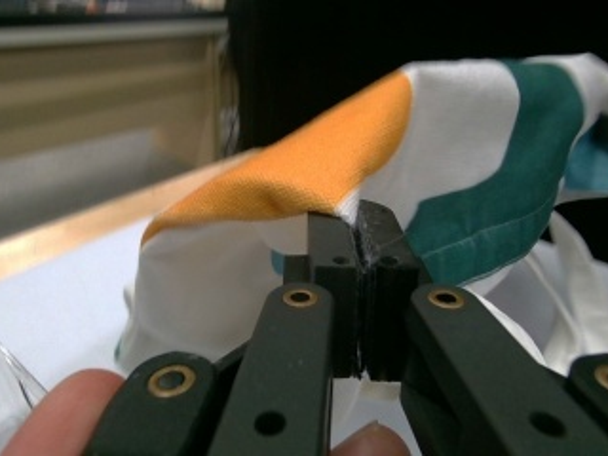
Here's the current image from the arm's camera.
Prompt: what is distance of point (x=124, y=173) to the camera
Response: roughly 2.06 metres

Prompt: Is point (x=213, y=118) farther from the camera than point (x=92, y=90)? True or false?
Response: true

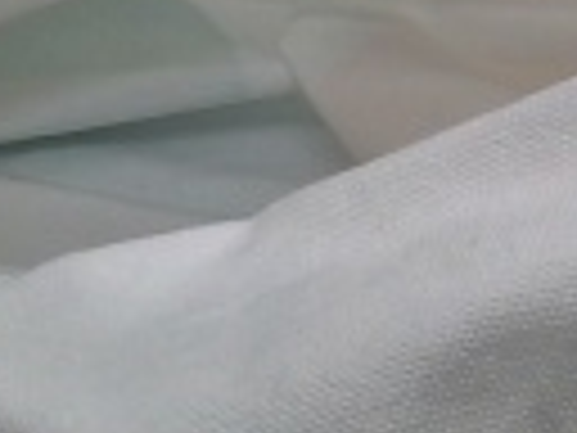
Prompt: what is distance of point (x=250, y=336) to the camera
Response: roughly 0.12 metres

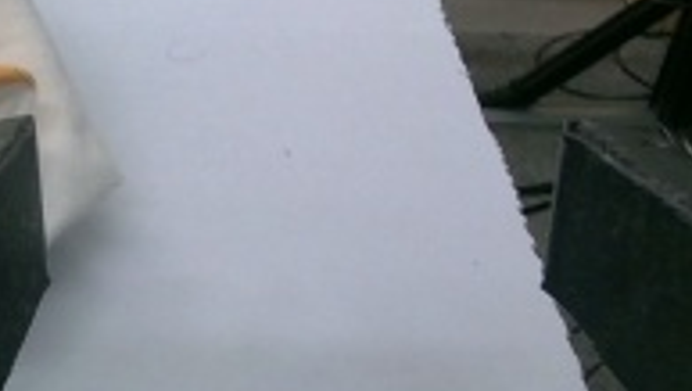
Prompt: what is distance of point (x=453, y=26) to the camera
Response: roughly 1.76 metres

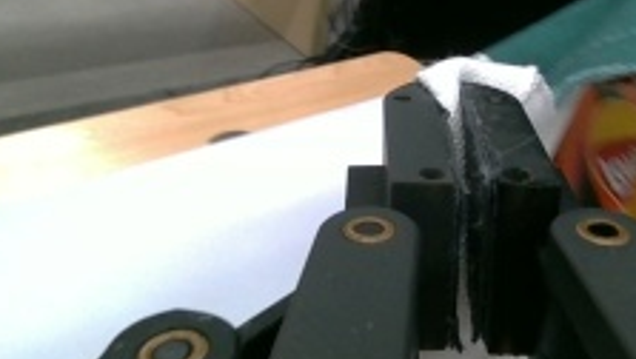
Prompt: what is distance of point (x=306, y=215) to the camera
Response: roughly 0.41 metres

